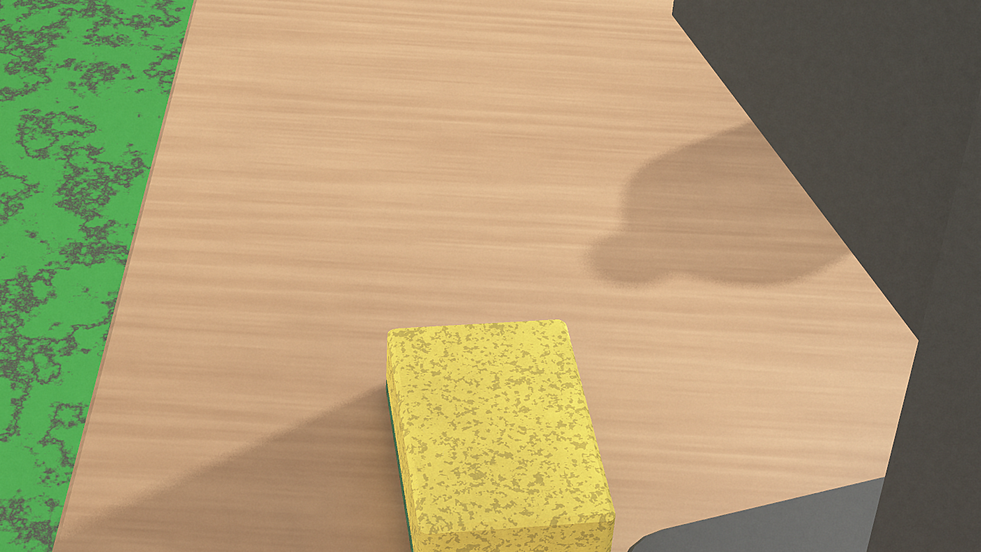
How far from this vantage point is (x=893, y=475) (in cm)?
65.5

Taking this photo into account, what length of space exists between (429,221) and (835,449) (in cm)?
20.9

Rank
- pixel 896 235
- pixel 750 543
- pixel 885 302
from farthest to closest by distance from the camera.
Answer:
pixel 885 302 → pixel 750 543 → pixel 896 235

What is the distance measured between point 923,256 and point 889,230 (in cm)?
2.1

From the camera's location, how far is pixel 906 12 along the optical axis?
25.53 inches

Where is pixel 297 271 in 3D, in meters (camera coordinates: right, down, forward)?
(-0.081, -0.002, 0.888)

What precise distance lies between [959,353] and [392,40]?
0.480 m

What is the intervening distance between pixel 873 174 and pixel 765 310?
0.203 meters

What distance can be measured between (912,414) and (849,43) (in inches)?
5.06

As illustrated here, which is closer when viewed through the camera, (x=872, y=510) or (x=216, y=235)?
(x=872, y=510)

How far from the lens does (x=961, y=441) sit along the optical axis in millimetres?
611

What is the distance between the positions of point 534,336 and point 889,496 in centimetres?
19.5

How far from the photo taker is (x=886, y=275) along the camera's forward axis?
69.2cm

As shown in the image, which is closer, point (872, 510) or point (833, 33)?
point (833, 33)

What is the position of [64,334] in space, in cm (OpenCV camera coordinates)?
(-42.8, 5.9, 212.0)

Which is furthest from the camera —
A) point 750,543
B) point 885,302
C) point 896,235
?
point 885,302

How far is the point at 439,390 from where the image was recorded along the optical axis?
790 millimetres

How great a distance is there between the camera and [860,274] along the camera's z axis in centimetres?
90.7

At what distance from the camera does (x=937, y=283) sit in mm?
607

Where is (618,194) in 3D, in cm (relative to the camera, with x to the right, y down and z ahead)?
(5.7, -3.6, 94.1)

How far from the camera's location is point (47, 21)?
254.8cm

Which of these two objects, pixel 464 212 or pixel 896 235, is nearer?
pixel 896 235

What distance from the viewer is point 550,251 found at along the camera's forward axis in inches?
35.73
